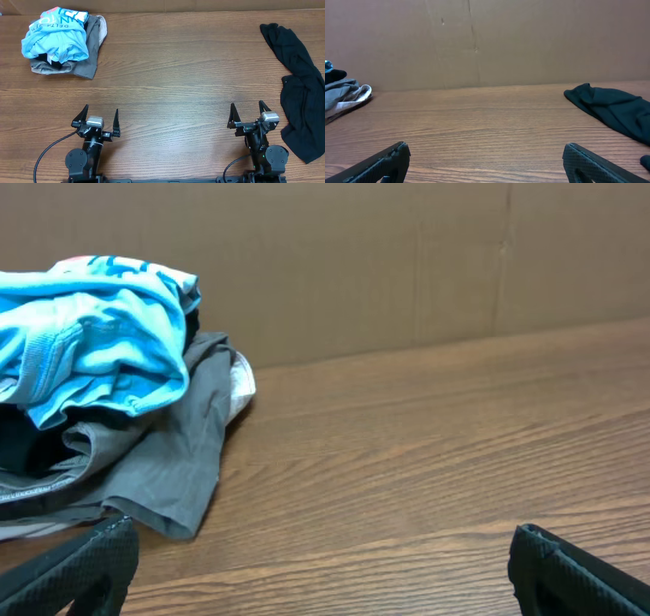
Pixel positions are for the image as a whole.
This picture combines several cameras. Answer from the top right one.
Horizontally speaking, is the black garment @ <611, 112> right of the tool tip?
yes
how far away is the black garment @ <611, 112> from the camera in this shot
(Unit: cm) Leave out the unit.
37.3
